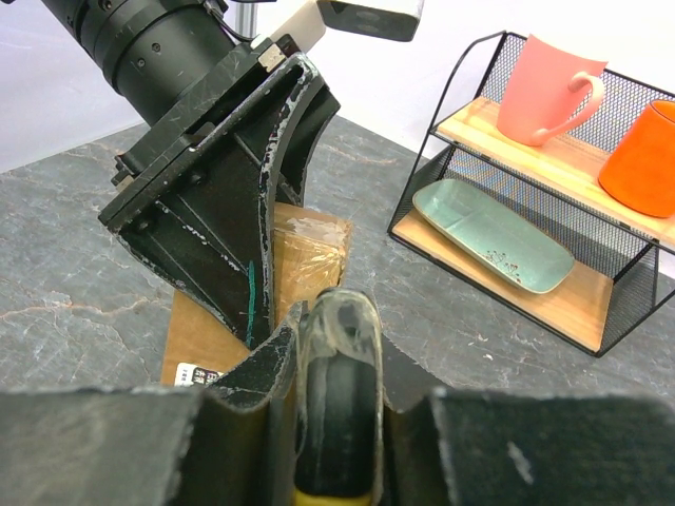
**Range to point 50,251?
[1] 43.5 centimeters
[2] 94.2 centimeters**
1

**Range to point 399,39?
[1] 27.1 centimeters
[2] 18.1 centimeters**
2

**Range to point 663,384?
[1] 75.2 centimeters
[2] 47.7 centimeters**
2

